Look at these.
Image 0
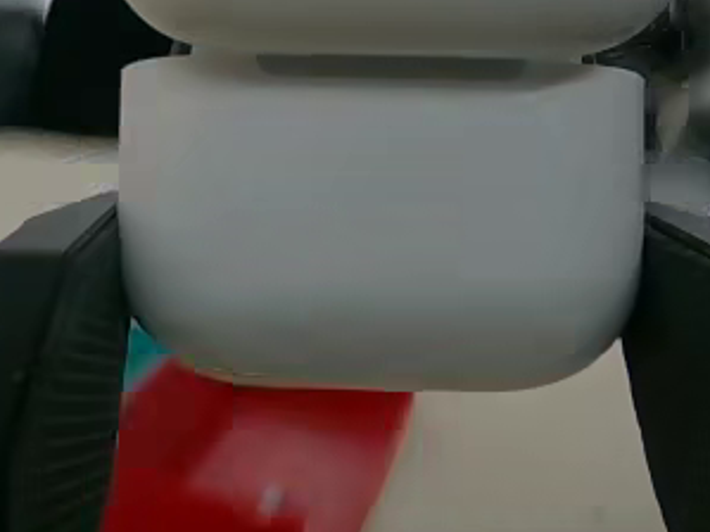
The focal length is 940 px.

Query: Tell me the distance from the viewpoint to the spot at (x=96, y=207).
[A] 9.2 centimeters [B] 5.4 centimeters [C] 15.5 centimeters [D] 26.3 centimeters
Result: A
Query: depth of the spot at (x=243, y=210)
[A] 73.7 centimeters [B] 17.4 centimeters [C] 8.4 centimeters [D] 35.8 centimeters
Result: C
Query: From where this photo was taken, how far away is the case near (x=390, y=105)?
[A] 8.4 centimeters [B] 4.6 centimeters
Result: A
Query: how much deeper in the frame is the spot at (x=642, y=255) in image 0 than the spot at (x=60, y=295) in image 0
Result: 2.0 centimeters
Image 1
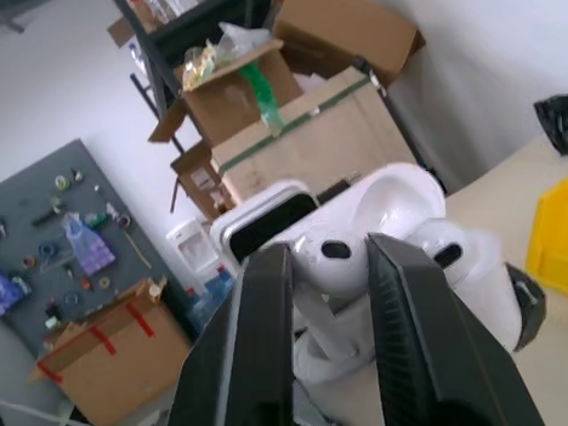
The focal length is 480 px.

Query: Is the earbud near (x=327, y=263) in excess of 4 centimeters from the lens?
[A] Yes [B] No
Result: A
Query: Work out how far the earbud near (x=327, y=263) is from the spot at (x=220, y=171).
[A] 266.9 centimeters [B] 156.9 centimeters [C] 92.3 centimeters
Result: C
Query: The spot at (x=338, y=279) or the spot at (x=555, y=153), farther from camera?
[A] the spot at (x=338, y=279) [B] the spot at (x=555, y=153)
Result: B
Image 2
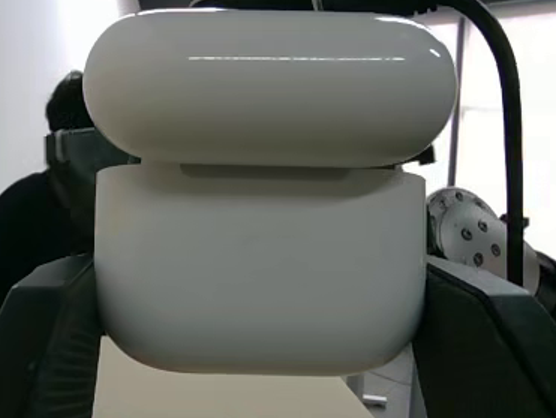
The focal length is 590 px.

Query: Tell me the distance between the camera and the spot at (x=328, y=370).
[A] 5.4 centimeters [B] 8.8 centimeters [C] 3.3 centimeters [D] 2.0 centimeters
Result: B
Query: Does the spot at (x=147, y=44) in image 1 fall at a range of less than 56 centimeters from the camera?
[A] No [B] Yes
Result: A
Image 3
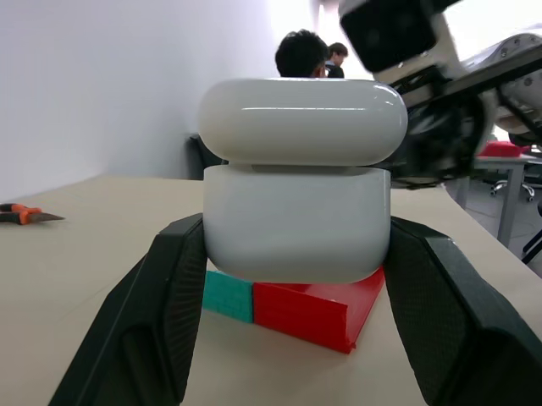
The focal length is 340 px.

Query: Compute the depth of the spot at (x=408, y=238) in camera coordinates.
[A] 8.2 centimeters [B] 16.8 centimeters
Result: A
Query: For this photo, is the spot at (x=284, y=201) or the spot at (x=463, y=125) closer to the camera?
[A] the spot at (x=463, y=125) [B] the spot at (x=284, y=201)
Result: B
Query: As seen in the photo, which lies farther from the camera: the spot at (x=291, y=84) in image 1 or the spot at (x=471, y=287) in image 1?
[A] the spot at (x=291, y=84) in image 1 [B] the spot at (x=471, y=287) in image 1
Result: A
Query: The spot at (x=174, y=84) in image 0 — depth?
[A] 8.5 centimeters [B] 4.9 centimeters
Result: A
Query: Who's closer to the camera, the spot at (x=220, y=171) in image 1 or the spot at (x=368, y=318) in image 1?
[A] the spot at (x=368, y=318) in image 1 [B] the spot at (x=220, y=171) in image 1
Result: A
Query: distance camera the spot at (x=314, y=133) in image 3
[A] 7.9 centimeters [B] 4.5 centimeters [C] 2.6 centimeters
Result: A
